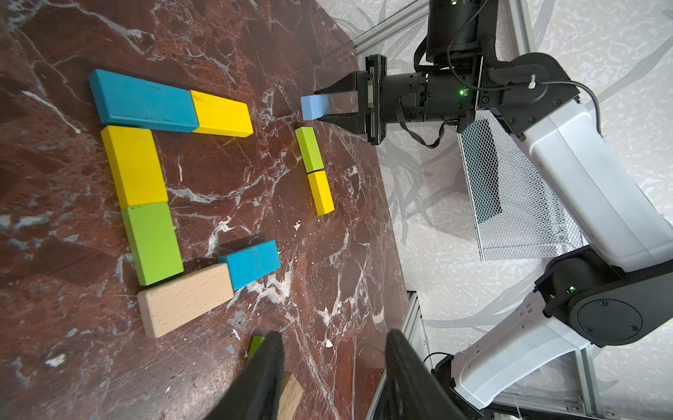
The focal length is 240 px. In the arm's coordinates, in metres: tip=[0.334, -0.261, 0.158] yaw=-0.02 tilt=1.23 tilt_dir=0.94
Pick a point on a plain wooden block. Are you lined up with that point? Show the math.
Plain wooden block: pixel (183, 298)
Where the gripper would land, going straight down: (170, 334)
Gap right in the picture ≈ 0.003 m
Gap up in the picture ≈ 0.022 m
Picture right, in the arm's axes = (cos(yaw), sin(yaw)) = (cos(-0.02), sin(-0.02)) = (1.000, -0.020)
Picture up, in the arm's axes = (-sin(yaw), cos(yaw)) = (0.020, 1.000)
Move = gap right · picture right + gap up · picture up = 0.003 · (1.000, -0.020) + 0.022 · (0.020, 1.000) = (0.003, 0.022) m
Target = tip + move = (0.334, -0.261) + (0.003, 0.022) = (0.337, -0.239) m
Distance to move = √(0.003² + 0.022²) = 0.022 m
Lined up (within 0.02 m)? 0.022 ≥ 0.02, so no
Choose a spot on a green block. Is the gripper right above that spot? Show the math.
Green block: pixel (148, 223)
Where the gripper would land, going straight down: (170, 334)
Gap right in the picture ≈ -0.031 m
Gap up in the picture ≈ 0.064 m
Picture right, in the arm's axes = (cos(yaw), sin(yaw)) = (cos(-0.02), sin(-0.02)) = (1.000, -0.020)
Picture up, in the arm's axes = (-sin(yaw), cos(yaw)) = (0.020, 1.000)
Move = gap right · picture right + gap up · picture up = -0.031 · (1.000, -0.020) + 0.064 · (0.020, 1.000) = (-0.030, 0.065) m
Target = tip + move = (0.334, -0.261) + (-0.030, 0.065) = (0.304, -0.196) m
Distance to move = √((-0.030)² + 0.065²) = 0.072 m
Lined up (within 0.02 m)? 0.072 ≥ 0.02, so no
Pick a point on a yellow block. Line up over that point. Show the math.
Yellow block: pixel (223, 116)
Where the gripper would land, going straight down: (170, 334)
Gap right in the picture ≈ -0.002 m
Gap up in the picture ≈ 0.174 m
Picture right, in the arm's axes = (cos(yaw), sin(yaw)) = (cos(-0.02), sin(-0.02)) = (1.000, -0.020)
Picture up, in the arm's axes = (-sin(yaw), cos(yaw)) = (0.020, 1.000)
Move = gap right · picture right + gap up · picture up = -0.002 · (1.000, -0.020) + 0.174 · (0.020, 1.000) = (0.001, 0.174) m
Target = tip + move = (0.334, -0.261) + (0.001, 0.174) = (0.335, -0.087) m
Distance to move = √(0.001² + 0.174²) = 0.174 m
Lined up before the move (within 0.02 m)? 0.174 ≥ 0.02, so no
